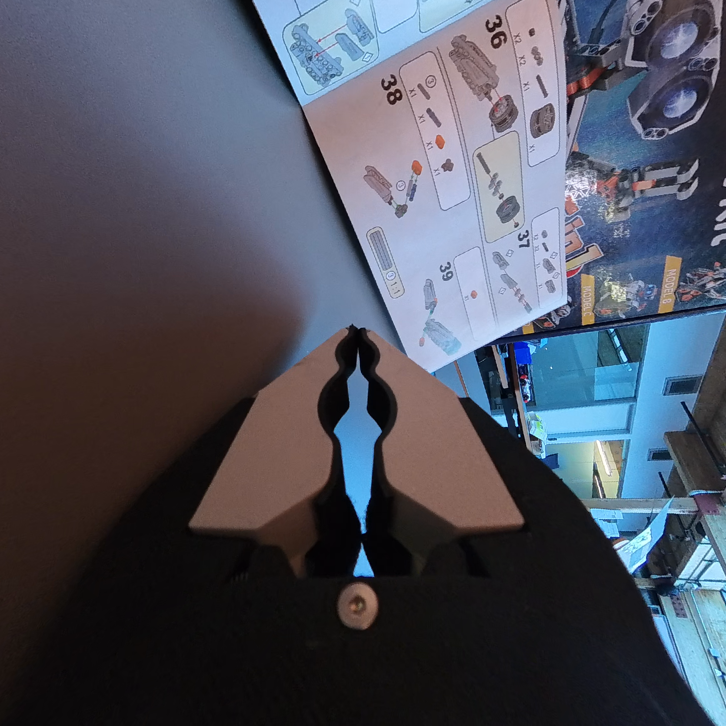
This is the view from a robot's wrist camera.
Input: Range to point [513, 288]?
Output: Looks like 0.241 metres.
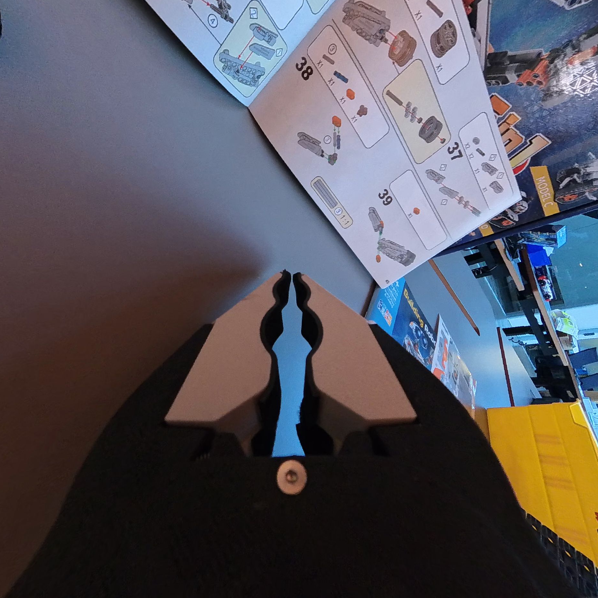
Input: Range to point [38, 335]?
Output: Looks like 0.081 metres.
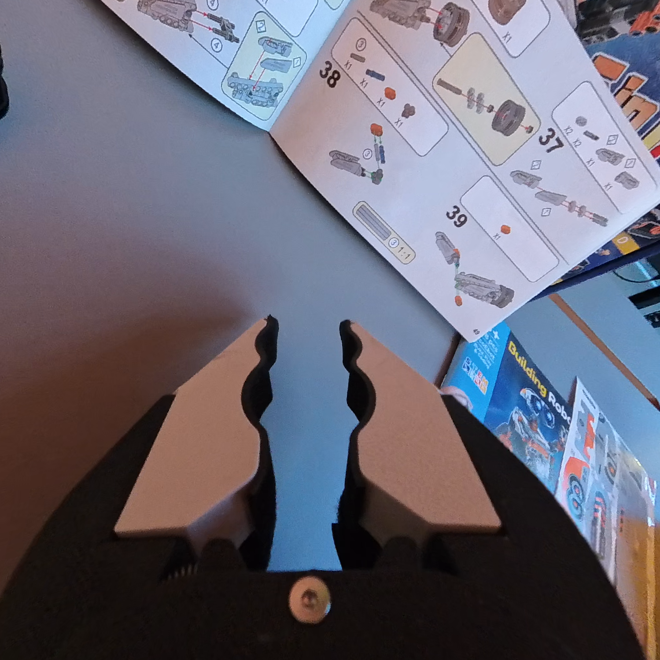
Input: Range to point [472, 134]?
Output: Looks like 0.190 metres.
